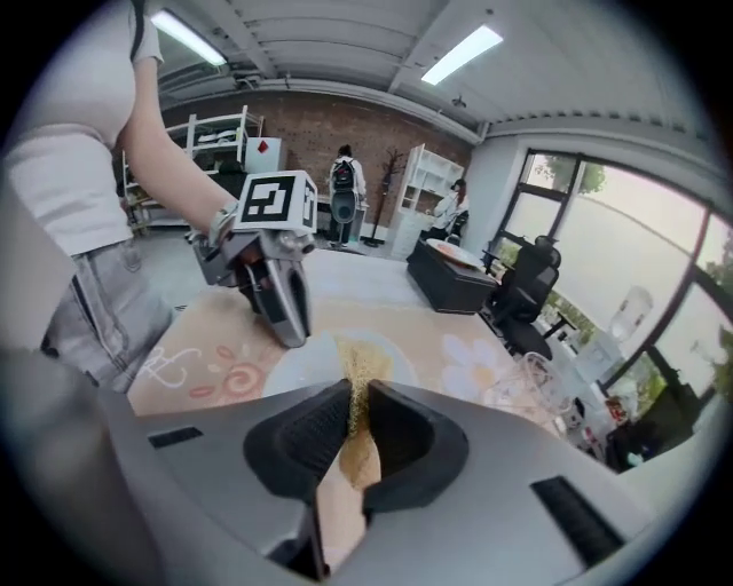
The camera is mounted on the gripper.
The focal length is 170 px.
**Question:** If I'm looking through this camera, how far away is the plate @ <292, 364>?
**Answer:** 190 mm.

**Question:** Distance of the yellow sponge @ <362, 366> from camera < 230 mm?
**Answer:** Yes.

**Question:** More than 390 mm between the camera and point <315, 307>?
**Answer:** No.

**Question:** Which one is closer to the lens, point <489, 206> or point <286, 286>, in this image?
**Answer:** Point <286, 286>.

